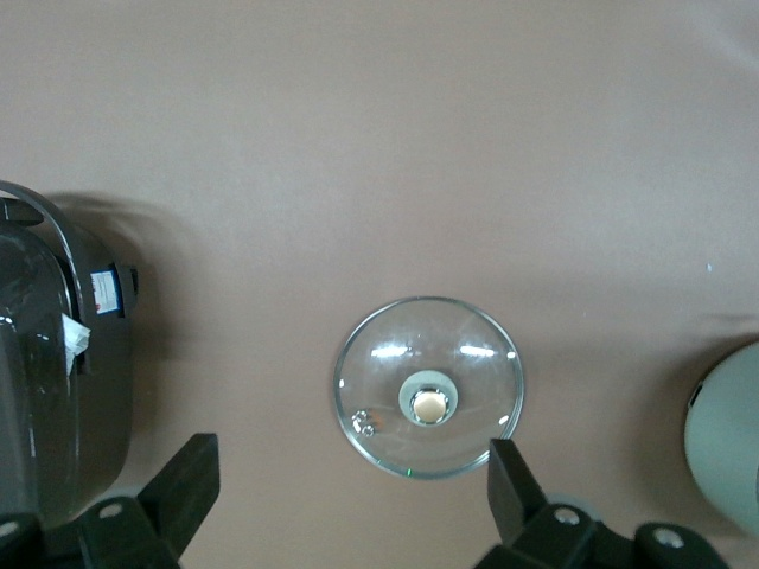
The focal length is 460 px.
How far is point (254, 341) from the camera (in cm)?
58.9
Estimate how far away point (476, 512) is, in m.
0.60
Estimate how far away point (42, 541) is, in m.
0.10
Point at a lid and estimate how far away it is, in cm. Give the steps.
Position in the image: (428, 385)
Opposite edges: (335, 387), (523, 387)
Apparent size = 523 - 335 = 188 px
True size ~ 24.0 cm
Depth = focal length * true size / apparent size = 460 * 24.0 / 188 = 58.7 cm
